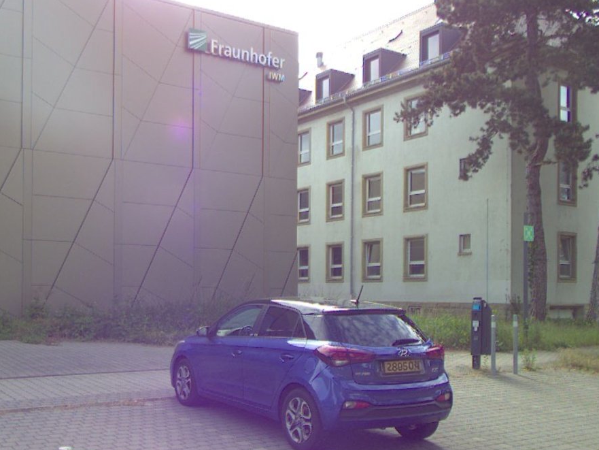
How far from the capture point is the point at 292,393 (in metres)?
6.68

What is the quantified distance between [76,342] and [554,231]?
2550 cm

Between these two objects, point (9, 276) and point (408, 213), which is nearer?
point (9, 276)

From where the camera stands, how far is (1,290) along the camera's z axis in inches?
671

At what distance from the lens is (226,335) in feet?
26.1

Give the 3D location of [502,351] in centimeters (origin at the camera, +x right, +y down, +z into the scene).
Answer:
(460, 285, 1632)

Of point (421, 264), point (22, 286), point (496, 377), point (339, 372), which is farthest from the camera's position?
point (421, 264)

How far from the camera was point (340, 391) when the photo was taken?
6.40m

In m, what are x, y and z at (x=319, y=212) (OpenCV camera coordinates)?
(1.09, -0.65, 40.72)

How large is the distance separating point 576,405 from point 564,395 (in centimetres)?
75

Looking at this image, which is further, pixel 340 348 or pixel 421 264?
pixel 421 264

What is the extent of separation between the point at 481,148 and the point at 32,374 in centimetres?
2427

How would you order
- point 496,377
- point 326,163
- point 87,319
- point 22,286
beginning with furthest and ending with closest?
point 326,163 > point 22,286 > point 87,319 > point 496,377

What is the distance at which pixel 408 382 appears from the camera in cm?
687

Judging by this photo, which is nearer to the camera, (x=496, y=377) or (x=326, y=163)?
(x=496, y=377)

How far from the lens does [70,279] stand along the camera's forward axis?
1835cm

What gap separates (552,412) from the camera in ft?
30.0

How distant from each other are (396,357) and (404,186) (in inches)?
1165

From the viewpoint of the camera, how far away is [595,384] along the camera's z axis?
12.0m

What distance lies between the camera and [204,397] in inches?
353

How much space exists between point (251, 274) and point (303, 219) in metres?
19.6

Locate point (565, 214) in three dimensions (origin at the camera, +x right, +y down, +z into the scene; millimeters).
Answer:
(12267, -362, 34162)

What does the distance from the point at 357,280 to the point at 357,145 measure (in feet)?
23.7
